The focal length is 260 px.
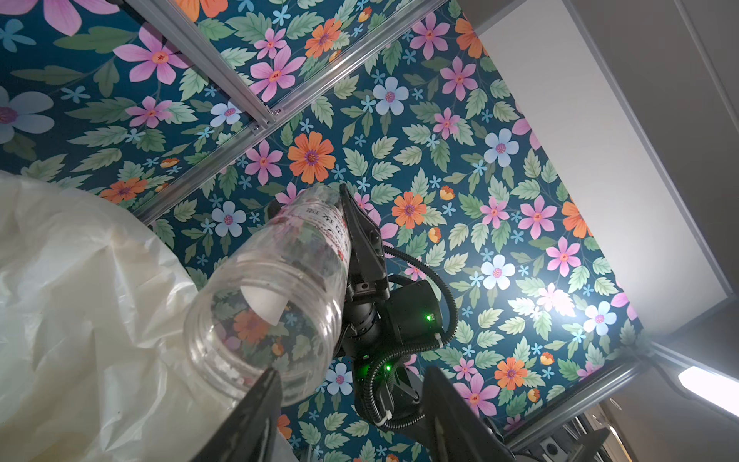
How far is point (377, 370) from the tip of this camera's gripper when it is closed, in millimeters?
202

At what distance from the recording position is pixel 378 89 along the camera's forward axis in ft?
2.052

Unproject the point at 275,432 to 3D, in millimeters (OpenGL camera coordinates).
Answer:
(-27, -62, -86)

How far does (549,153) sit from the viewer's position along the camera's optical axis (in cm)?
68.4

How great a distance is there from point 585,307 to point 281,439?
876 millimetres

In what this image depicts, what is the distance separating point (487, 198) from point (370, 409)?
569 millimetres

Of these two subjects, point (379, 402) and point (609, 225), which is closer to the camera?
point (379, 402)

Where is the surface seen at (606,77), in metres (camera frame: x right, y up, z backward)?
(0.656, 0.382, -0.677)

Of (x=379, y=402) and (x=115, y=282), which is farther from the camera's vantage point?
(x=379, y=402)

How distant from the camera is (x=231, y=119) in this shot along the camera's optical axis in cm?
53.7

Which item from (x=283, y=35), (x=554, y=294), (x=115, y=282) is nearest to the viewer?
(x=115, y=282)

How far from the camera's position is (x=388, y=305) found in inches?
11.17

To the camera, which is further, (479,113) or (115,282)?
(479,113)

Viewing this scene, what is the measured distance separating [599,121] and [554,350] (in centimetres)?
58.9

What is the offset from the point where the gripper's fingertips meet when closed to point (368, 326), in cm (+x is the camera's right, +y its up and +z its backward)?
(1.2, -4.3, -18.1)

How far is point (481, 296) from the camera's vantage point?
0.686 m

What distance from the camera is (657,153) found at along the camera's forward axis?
695 mm

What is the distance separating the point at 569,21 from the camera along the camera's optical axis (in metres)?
0.666

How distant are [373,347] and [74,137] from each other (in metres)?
0.479

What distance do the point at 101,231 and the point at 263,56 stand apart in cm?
38.4

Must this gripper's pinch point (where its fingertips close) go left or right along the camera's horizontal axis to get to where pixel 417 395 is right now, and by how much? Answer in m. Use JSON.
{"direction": "right", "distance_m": 0.072}

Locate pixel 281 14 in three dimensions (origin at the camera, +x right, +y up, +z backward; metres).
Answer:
(-0.112, 0.306, -0.385)

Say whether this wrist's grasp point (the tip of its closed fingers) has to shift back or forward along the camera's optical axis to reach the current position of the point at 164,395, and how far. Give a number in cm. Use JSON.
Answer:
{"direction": "forward", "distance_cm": 9.4}

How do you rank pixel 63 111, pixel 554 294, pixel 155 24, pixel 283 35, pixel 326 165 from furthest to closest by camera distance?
pixel 554 294 → pixel 326 165 → pixel 283 35 → pixel 63 111 → pixel 155 24

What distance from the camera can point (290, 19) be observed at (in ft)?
1.320

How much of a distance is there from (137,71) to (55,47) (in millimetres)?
78

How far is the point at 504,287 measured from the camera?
2.247 feet
